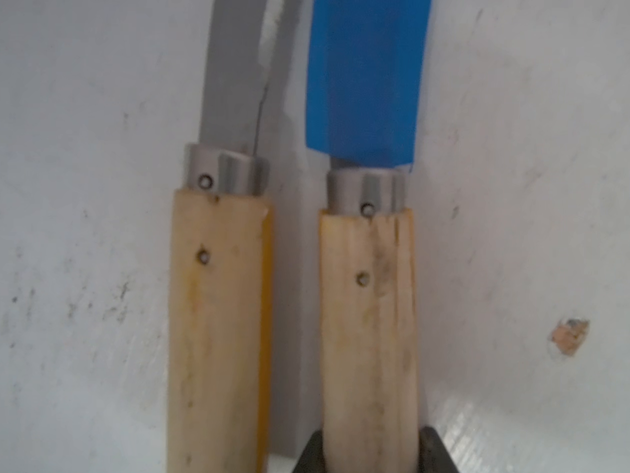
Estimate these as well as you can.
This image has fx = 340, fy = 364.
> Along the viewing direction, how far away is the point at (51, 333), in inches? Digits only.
4.0
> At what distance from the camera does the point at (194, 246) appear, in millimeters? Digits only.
70
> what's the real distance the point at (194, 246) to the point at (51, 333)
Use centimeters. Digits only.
6.5
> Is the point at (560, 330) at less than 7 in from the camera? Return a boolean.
True
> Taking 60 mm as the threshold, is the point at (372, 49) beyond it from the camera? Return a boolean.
True
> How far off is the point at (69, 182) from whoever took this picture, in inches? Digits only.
3.7
